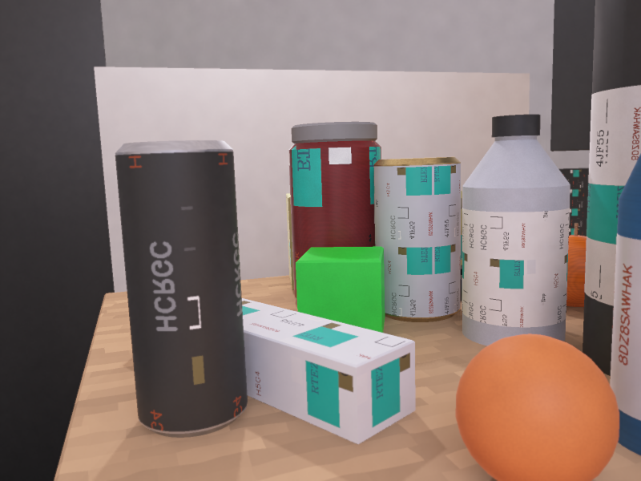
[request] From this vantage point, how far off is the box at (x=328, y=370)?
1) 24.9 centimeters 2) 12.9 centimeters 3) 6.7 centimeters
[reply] 1
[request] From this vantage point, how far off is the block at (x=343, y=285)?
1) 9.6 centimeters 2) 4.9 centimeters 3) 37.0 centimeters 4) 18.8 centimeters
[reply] 3
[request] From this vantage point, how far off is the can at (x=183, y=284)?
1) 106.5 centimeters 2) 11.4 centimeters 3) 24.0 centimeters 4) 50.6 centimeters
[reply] 3
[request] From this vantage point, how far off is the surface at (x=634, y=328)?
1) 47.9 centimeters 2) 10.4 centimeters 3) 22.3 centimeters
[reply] 3
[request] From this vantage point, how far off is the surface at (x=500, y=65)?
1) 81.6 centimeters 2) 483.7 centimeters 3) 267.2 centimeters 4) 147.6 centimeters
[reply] 3
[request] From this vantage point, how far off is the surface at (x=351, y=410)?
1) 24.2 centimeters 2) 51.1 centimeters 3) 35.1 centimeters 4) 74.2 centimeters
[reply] 1
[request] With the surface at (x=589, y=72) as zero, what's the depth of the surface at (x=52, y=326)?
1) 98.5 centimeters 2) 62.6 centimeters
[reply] 1
